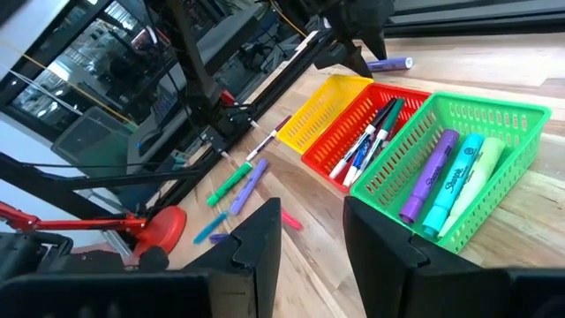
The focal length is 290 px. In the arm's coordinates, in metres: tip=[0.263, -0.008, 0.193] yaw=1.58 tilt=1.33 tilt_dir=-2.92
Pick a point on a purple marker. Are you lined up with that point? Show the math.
Purple marker: pixel (450, 136)
Going straight down, the gripper lands: below the picture
Error right in the picture ≈ 0.067 m
Error up in the picture ≈ 0.187 m
Picture right, in the arm's axes = (cos(yaw), sin(yaw)) = (cos(1.58), sin(1.58)) = (-0.009, 1.000)
Picture up, in the arm's axes = (-sin(yaw), cos(yaw)) = (-1.000, -0.009)
Move = error right · picture right + error up · picture up = 0.067 · (-0.009, 1.000) + 0.187 · (-1.000, -0.009) = (-0.188, 0.065) m
New position = tip + move = (0.263, -0.008) + (-0.188, 0.065) = (0.075, 0.057) m
Length of the move = √((-0.188)² + 0.065²) = 0.199 m
Lined up (within 0.02 m)? 0.199 ≥ 0.02, so no
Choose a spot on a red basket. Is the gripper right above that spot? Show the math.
Red basket: pixel (322, 155)
Going straight down, the gripper lands: below the picture
Error right in the picture ≈ -0.084 m
Error up in the picture ≈ 0.251 m
Picture right, in the arm's axes = (cos(yaw), sin(yaw)) = (cos(1.58), sin(1.58)) = (-0.009, 1.000)
Picture up, in the arm's axes = (-sin(yaw), cos(yaw)) = (-1.000, -0.009)
Move = error right · picture right + error up · picture up = -0.084 · (-0.009, 1.000) + 0.251 · (-1.000, -0.009) = (-0.250, -0.086) m
New position = tip + move = (0.263, -0.008) + (-0.250, -0.086) = (0.013, -0.094) m
Length of the move = √((-0.250)² + (-0.086)²) = 0.264 m
Lined up (within 0.02 m)? 0.264 ≥ 0.02, so no
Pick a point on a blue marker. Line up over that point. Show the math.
Blue marker: pixel (454, 182)
Going straight down, the gripper lands: below the picture
Error right in the picture ≈ 0.044 m
Error up in the picture ≈ 0.131 m
Picture right, in the arm's axes = (cos(yaw), sin(yaw)) = (cos(1.58), sin(1.58)) = (-0.009, 1.000)
Picture up, in the arm's axes = (-sin(yaw), cos(yaw)) = (-1.000, -0.009)
Move = error right · picture right + error up · picture up = 0.044 · (-0.009, 1.000) + 0.131 · (-1.000, -0.009) = (-0.131, 0.043) m
New position = tip + move = (0.263, -0.008) + (-0.131, 0.043) = (0.132, 0.035) m
Length of the move = √((-0.131)² + 0.043²) = 0.138 m
Lined up already (within 0.02 m)? 0.138 ≥ 0.02, so no
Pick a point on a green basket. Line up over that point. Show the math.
Green basket: pixel (508, 120)
Going straight down, the gripper lands: below the picture
Error right in the picture ≈ 0.112 m
Error up in the picture ≈ 0.154 m
Picture right, in the arm's axes = (cos(yaw), sin(yaw)) = (cos(1.58), sin(1.58)) = (-0.009, 1.000)
Picture up, in the arm's axes = (-sin(yaw), cos(yaw)) = (-1.000, -0.009)
Move = error right · picture right + error up · picture up = 0.112 · (-0.009, 1.000) + 0.154 · (-1.000, -0.009) = (-0.155, 0.111) m
New position = tip + move = (0.263, -0.008) + (-0.155, 0.111) = (0.108, 0.103) m
Length of the move = √((-0.155)² + 0.111²) = 0.191 m
Lined up already (within 0.02 m)? 0.191 ≥ 0.02, so no
